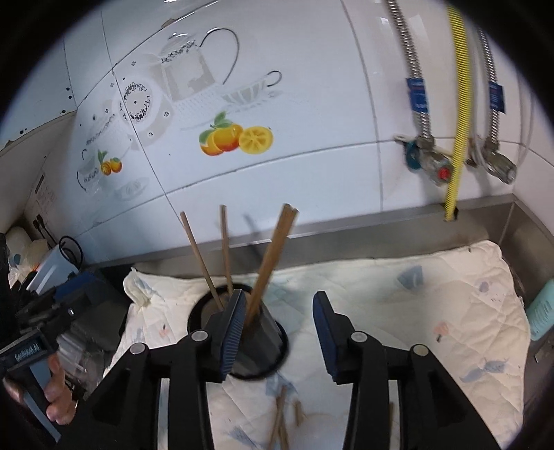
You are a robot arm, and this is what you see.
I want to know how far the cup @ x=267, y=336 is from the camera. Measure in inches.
around 9.0 inches

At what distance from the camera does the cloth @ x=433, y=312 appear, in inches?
around 9.5 inches

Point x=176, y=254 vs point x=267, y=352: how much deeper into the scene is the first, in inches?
around 5.2 inches

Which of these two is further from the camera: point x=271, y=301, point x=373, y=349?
point x=271, y=301

